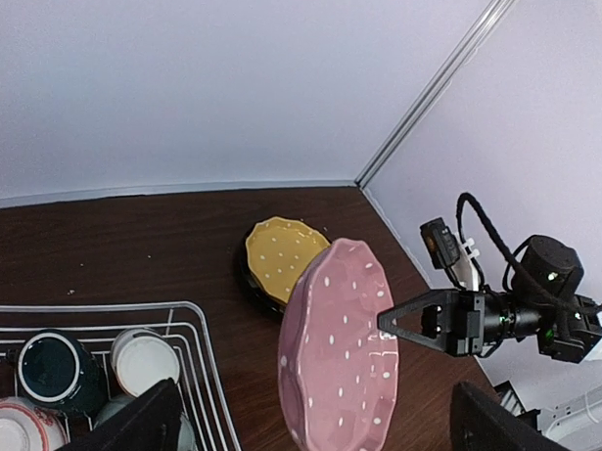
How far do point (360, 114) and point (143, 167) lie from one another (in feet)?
1.610

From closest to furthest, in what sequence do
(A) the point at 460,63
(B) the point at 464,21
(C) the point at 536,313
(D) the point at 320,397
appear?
(D) the point at 320,397, (C) the point at 536,313, (B) the point at 464,21, (A) the point at 460,63

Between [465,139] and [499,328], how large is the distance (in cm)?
56.8

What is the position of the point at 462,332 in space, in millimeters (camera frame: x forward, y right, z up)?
(283, 157, -103)

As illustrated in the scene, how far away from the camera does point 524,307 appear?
0.296m

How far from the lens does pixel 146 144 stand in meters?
0.517

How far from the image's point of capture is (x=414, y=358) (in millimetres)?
595

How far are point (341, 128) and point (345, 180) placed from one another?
202 mm

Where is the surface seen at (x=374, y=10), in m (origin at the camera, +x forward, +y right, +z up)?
(0.511, 0.132, 0.399)

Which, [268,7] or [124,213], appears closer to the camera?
[268,7]

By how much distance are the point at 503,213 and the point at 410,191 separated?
0.270 metres

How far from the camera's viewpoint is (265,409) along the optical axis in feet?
1.349

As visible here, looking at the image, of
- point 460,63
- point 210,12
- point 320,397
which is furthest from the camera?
point 460,63

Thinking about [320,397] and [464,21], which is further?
[464,21]

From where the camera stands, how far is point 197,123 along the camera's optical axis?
1.779 feet

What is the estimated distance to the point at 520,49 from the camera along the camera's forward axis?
1.876 ft

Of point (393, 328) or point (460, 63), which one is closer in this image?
point (393, 328)

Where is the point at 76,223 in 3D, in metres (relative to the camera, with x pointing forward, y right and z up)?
(0.455, -0.367, 0.005)

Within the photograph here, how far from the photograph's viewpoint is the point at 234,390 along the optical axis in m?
0.410

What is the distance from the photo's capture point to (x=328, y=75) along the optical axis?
598 mm

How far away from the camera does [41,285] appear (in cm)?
36.5

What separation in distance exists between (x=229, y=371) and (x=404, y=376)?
13.03 inches

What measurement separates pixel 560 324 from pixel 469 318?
0.123 meters
